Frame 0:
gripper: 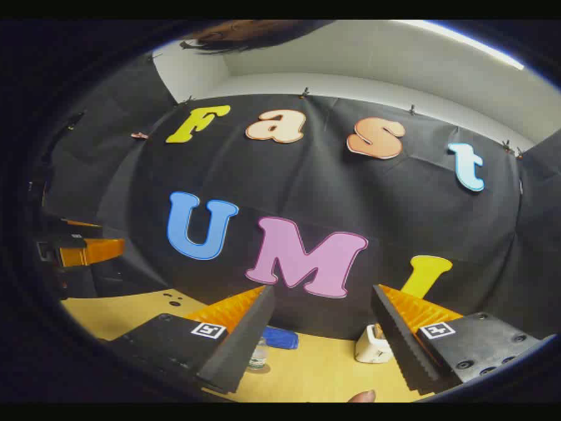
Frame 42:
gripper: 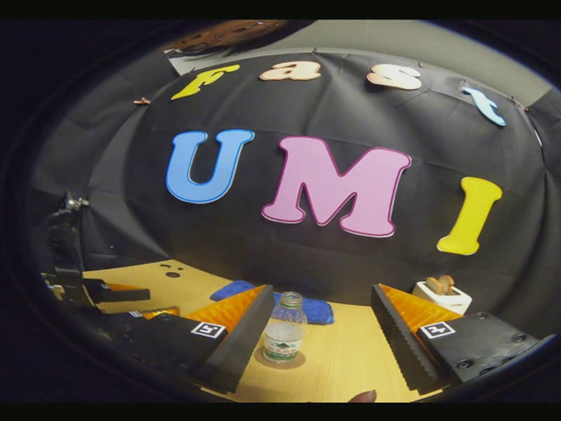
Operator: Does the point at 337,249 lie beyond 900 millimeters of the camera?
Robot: No.
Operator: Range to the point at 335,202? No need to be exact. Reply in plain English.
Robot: The point at 335,202 sits about 642 millimeters away.
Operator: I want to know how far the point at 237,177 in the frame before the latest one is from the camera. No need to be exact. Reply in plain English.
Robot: 818 millimeters.
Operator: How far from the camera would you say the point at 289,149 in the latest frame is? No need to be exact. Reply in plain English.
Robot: It's 670 millimeters away.
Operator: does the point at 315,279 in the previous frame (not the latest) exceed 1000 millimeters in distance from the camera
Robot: No.
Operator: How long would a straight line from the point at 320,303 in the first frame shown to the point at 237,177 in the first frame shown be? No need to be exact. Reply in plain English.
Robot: It comes to 642 millimeters.
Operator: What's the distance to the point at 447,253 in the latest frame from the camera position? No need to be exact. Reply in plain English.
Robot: Roughly 544 millimeters from the viewpoint.
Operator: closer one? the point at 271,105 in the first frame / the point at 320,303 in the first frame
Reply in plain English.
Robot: The nearer one is the point at 320,303 in the first frame.
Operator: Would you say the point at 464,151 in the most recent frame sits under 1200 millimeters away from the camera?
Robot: Yes.
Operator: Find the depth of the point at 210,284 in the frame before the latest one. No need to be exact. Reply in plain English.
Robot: It's roughly 789 millimeters from the lens.
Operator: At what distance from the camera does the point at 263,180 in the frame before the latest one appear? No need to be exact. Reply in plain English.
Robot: 791 millimeters from the camera.
